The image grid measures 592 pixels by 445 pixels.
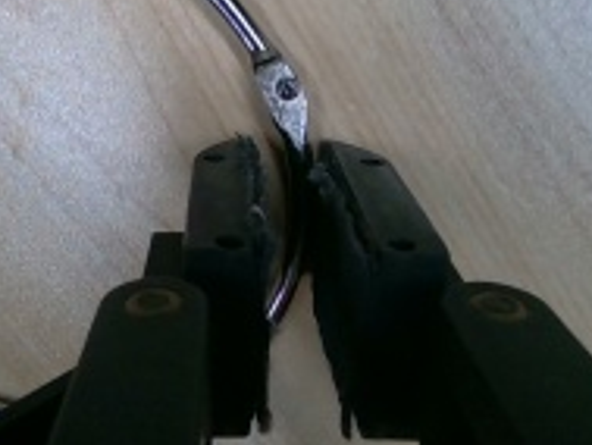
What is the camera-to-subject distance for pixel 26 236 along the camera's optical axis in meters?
0.109

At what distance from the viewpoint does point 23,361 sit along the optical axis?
118 millimetres

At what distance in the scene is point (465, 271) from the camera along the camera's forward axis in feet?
0.385

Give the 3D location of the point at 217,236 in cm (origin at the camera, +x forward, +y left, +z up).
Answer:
(7.3, 0.9, -0.1)

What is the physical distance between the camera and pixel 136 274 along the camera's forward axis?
11.3 cm

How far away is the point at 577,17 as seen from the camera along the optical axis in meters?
0.103

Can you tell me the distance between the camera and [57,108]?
101mm

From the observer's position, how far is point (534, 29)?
0.337ft

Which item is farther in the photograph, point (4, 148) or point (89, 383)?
point (4, 148)

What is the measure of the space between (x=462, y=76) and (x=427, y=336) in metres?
0.047

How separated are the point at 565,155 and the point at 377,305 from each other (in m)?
0.055

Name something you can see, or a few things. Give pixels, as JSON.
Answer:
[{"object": "silver ring", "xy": [39, 83]}]

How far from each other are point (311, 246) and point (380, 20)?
0.035 m

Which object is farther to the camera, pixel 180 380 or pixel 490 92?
pixel 490 92

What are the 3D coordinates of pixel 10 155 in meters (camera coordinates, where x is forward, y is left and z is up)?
(0.103, 0.045, 0.011)

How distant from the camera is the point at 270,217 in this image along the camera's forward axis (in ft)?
0.326
